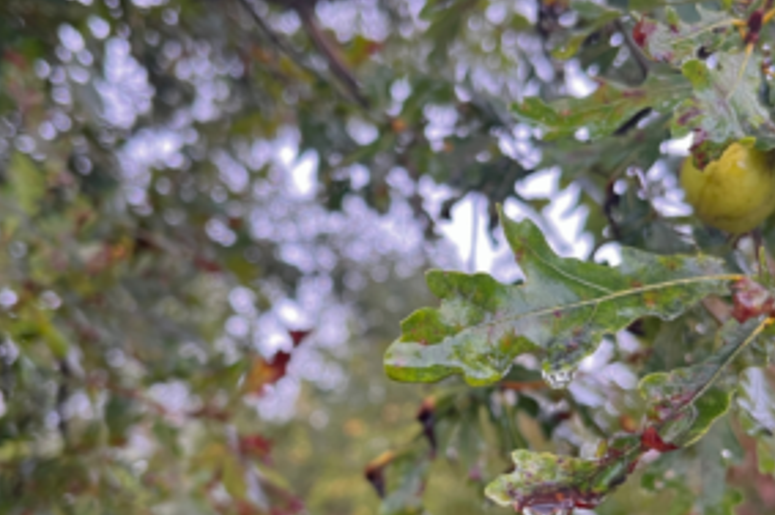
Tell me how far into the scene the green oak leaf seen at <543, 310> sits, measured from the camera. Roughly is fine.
0.24 meters or so.
